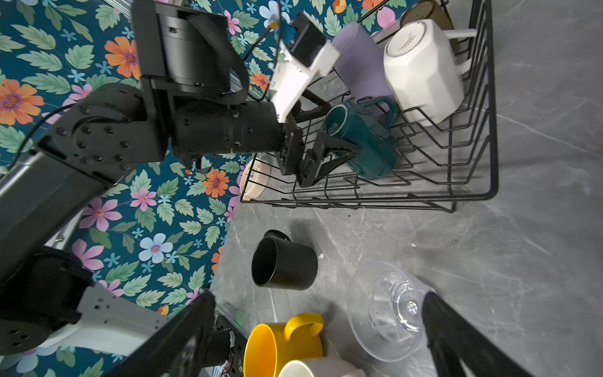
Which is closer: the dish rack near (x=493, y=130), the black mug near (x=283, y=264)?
the dish rack
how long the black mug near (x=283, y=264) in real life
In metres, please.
0.125 m
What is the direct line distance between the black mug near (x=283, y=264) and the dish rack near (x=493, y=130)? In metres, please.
0.317 m
